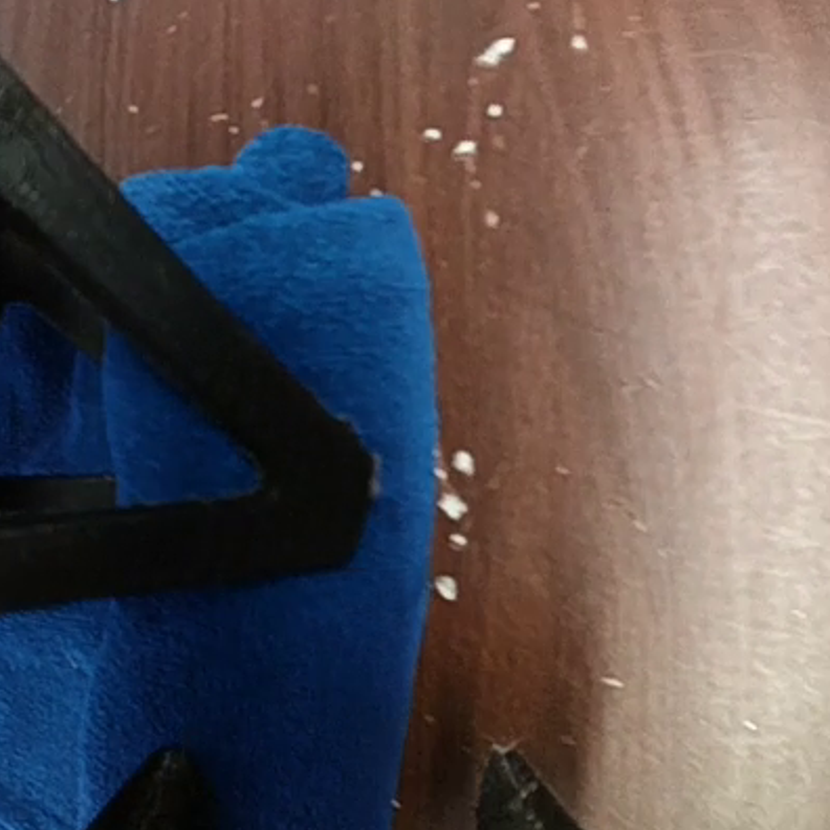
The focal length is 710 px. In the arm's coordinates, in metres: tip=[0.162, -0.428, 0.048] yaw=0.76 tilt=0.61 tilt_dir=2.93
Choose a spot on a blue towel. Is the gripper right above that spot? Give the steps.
Blue towel: pixel (277, 682)
Where the gripper would land: (362, 755)
Gap right in the picture ≈ -0.010 m
Gap up in the picture ≈ 0.015 m
Picture right, in the arm's axes = (cos(yaw), sin(yaw)) = (cos(0.76), sin(0.76)) = (0.725, 0.689)
Picture up, in the arm's axes = (-sin(yaw), cos(yaw)) = (-0.689, 0.725)
Move = gap right · picture right + gap up · picture up = -0.010 · (0.725, 0.689) + 0.015 · (-0.689, 0.725) = (-0.018, 0.004) m
New position = tip + move = (0.162, -0.428) + (-0.018, 0.004) = (0.144, -0.424) m
Length of the move = √((-0.018)² + 0.004²) = 0.018 m
Lined up (within 0.02 m)? 0.018 < 0.02, so yes
